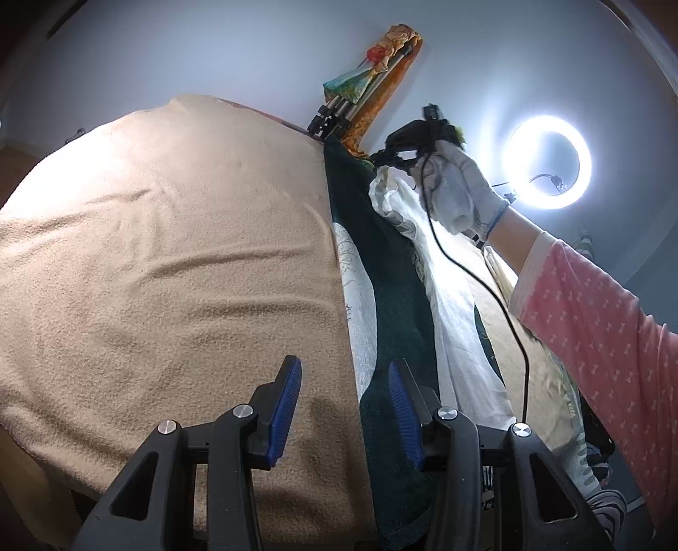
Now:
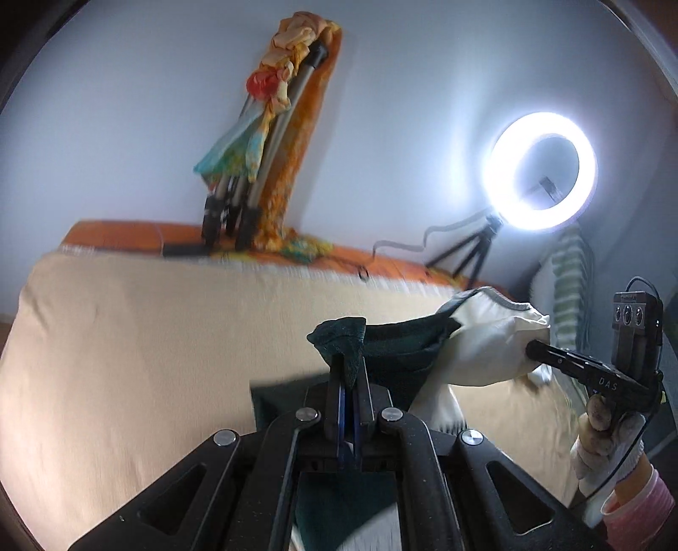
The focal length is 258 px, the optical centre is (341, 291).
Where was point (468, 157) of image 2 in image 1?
[493, 142]
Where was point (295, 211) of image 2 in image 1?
[370, 138]
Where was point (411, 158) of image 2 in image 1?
hidden
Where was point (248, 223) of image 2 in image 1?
[342, 128]
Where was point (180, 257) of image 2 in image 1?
[292, 129]
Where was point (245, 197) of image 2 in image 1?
[345, 112]
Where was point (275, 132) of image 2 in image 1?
[374, 82]
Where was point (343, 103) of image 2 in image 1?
[415, 83]
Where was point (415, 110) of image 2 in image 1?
[459, 100]
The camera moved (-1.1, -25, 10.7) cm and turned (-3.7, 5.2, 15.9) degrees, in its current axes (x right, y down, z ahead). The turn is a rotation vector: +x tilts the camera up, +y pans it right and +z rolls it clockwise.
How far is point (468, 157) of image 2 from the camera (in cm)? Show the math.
Same point in image 1: (493, 142)
Lens distortion: too large to triangulate
Depth ≈ 37.8 cm
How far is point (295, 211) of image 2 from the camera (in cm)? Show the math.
Same point in image 1: (370, 138)
Lens distortion: too large to triangulate
Depth ≈ 39.0 cm
